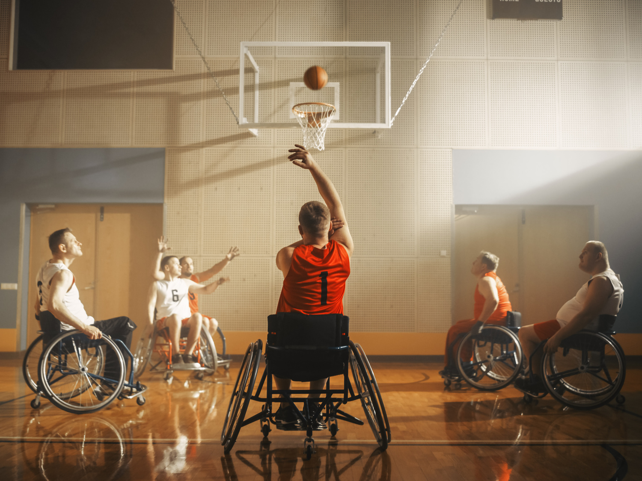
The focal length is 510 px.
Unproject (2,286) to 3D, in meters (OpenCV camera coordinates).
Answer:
(-3.61, 0.52, 5.86)

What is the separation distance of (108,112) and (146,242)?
1564 mm

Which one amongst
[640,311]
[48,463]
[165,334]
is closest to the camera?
[48,463]

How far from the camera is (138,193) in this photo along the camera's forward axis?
5.89 m

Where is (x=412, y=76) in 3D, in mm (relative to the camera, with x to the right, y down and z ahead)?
(1065, -1915, 5974)

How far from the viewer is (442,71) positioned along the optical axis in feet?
19.5

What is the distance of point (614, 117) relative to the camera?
5.88 m

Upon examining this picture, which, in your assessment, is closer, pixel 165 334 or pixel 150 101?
pixel 165 334

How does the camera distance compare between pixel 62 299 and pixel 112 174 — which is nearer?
pixel 62 299

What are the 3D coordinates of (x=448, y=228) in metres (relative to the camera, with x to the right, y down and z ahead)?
(1.45, -0.14, 5.83)

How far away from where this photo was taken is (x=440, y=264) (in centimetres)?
581

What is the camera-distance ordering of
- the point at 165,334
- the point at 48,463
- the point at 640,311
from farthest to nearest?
the point at 640,311 → the point at 165,334 → the point at 48,463

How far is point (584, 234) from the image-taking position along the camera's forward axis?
5.91 m

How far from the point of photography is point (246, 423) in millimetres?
2326

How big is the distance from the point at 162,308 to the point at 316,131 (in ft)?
8.02

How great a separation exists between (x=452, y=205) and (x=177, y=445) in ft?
13.8

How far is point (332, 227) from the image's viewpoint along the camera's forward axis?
248cm

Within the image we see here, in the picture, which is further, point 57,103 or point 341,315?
point 57,103

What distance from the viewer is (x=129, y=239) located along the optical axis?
6.06 m

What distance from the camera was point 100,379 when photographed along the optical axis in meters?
3.19

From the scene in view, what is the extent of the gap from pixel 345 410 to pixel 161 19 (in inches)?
203

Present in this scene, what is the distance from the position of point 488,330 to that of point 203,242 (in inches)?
131

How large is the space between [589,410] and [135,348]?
5.06 meters
